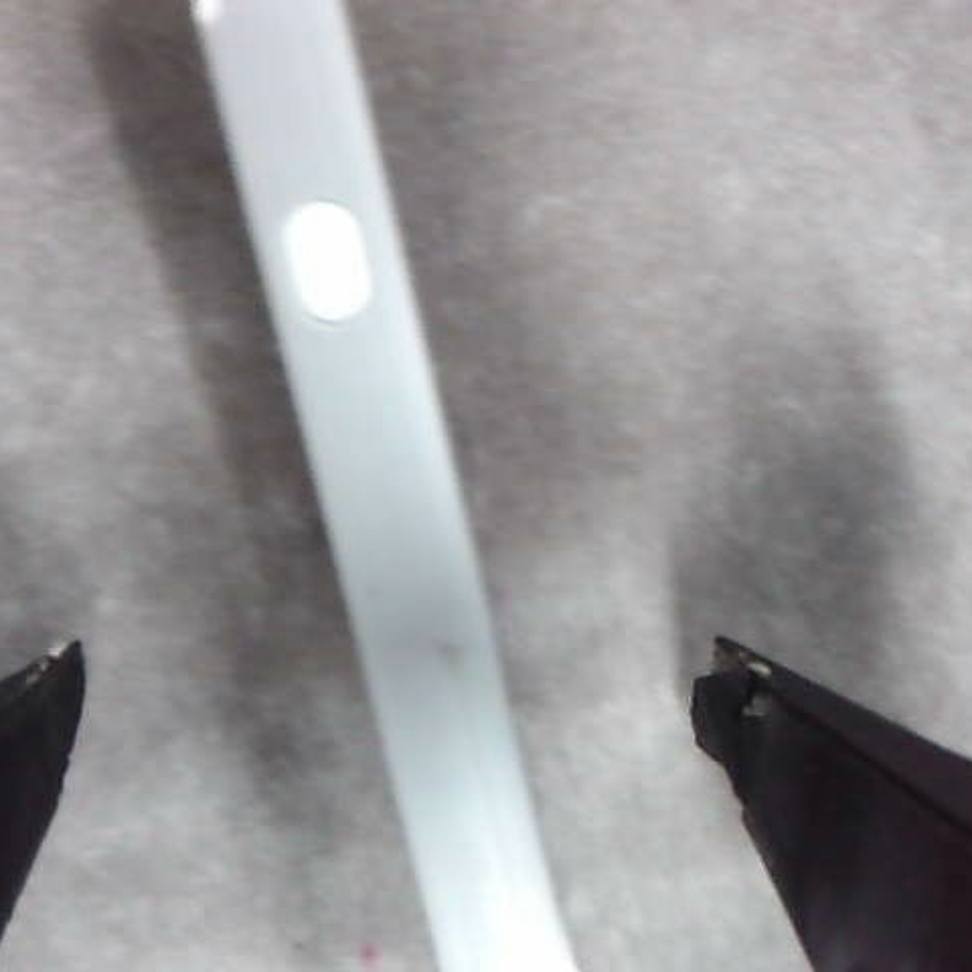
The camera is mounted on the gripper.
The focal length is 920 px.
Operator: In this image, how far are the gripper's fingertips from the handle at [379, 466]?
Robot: 0.030 m from the fingertips.
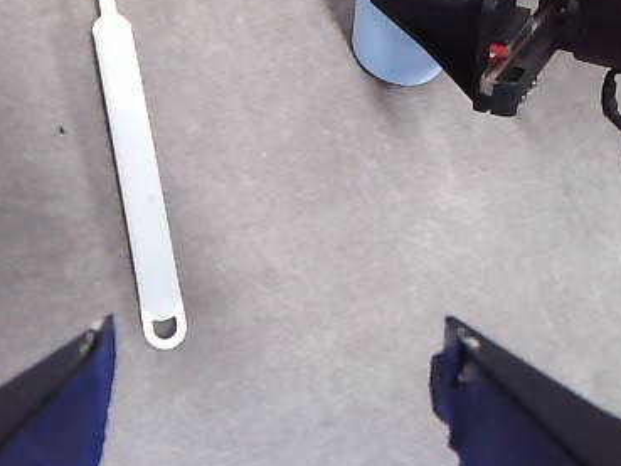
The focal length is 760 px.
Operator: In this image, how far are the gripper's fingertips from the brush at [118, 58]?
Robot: 0.278 m from the fingertips.
